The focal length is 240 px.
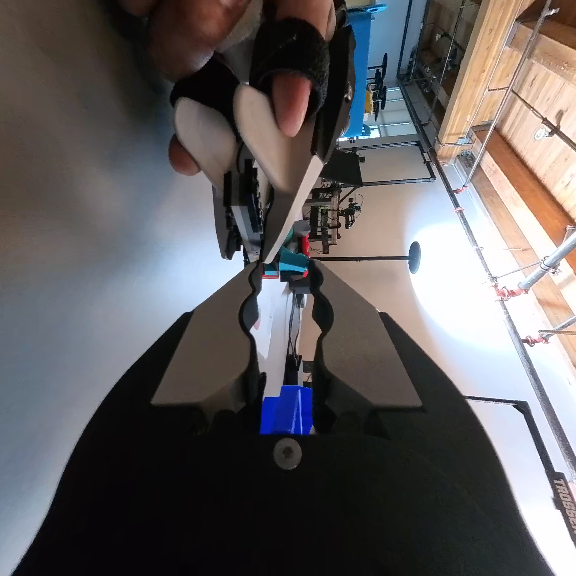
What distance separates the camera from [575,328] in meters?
2.313

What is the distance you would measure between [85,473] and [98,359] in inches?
2.63

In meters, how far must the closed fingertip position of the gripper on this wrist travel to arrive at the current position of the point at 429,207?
4.518

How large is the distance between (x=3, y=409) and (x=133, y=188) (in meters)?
0.099

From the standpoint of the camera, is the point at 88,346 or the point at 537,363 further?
the point at 537,363

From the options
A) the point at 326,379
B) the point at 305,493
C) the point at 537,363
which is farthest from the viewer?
the point at 537,363

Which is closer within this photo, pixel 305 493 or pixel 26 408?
pixel 305 493

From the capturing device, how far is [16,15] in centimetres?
7.6

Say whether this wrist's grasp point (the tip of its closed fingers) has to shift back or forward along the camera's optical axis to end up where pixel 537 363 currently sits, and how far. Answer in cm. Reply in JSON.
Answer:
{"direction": "forward", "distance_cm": 224.2}

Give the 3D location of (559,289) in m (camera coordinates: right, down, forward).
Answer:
(2.963, 0.018, 2.641)

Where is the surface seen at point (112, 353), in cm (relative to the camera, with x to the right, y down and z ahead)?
(-8.0, 3.0, 11.0)

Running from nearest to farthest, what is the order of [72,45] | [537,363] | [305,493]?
[305,493], [72,45], [537,363]

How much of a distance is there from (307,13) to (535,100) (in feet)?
16.168

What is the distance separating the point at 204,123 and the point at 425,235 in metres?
4.062

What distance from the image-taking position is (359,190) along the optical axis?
4.260 m

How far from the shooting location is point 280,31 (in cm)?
10.3

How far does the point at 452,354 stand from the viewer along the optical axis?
2.602 metres

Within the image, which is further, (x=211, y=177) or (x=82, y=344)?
(x=211, y=177)

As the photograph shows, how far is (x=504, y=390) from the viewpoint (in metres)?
2.329

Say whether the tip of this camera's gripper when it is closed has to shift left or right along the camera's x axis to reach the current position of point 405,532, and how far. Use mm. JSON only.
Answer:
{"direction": "right", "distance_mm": 21}

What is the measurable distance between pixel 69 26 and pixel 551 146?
4.559 meters

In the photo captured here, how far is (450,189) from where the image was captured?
3821 mm

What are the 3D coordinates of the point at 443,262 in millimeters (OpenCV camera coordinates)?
(2100, -346, 3256)

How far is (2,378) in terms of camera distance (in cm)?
7.4

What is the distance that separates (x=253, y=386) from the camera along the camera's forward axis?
3.04 inches

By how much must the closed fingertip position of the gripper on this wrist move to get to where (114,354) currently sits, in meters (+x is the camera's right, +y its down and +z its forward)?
(-0.079, 0.046, -0.041)

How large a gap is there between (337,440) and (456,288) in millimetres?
3631
